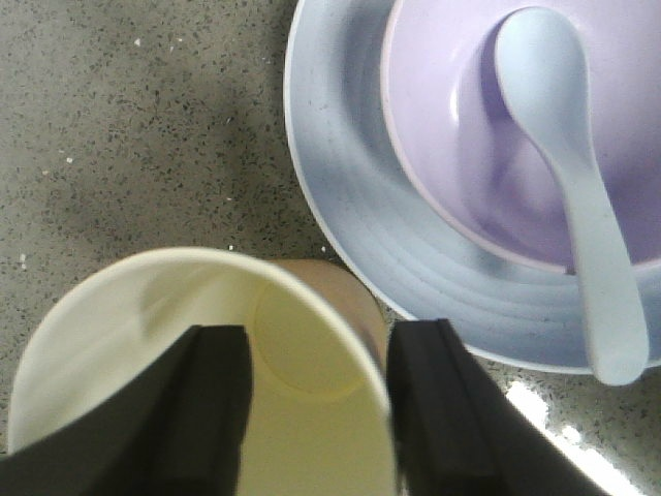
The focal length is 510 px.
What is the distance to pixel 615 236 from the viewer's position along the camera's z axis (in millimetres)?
164

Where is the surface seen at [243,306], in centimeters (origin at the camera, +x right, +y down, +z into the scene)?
(-3.0, 3.1, 19.4)

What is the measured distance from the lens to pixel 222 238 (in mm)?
251

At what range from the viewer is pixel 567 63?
21.8cm

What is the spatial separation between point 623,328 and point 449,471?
118 mm

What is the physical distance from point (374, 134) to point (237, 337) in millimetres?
154

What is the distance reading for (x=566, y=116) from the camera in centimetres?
20.2

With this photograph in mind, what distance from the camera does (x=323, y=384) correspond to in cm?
19.2

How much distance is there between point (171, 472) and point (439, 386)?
0.042 meters

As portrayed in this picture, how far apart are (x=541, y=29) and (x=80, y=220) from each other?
237 millimetres

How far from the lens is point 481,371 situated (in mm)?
88

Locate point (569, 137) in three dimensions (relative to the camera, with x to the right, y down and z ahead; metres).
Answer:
(0.092, -0.033, 0.191)

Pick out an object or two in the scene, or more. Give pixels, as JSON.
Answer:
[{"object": "brown paper cup", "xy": [331, 290]}]

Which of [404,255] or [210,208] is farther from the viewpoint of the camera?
[210,208]

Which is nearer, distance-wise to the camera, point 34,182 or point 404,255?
point 404,255

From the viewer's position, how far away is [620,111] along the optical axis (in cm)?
21.6

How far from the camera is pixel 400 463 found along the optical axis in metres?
0.093

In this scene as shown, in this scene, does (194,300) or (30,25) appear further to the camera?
(30,25)
